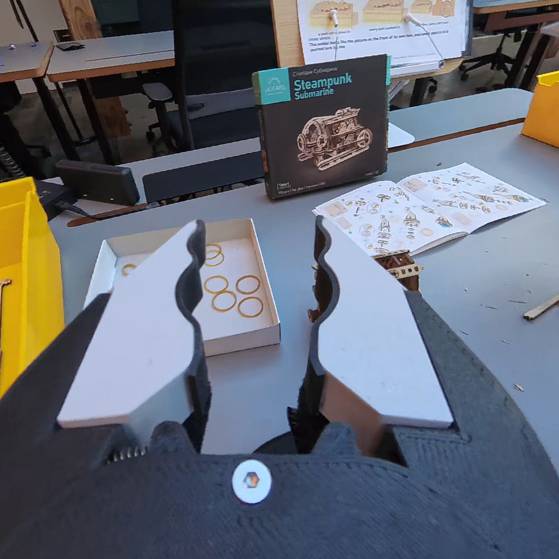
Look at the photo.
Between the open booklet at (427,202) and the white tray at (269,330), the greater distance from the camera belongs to the open booklet.
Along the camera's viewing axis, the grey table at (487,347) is 331 millimetres out.
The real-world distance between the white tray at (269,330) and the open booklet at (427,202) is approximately 330 millimetres.
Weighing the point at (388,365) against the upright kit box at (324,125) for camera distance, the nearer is the point at (388,365).
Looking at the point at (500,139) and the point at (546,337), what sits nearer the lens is the point at (546,337).
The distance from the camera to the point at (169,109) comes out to 2322 millimetres.
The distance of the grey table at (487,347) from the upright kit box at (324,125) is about 339 millimetres.
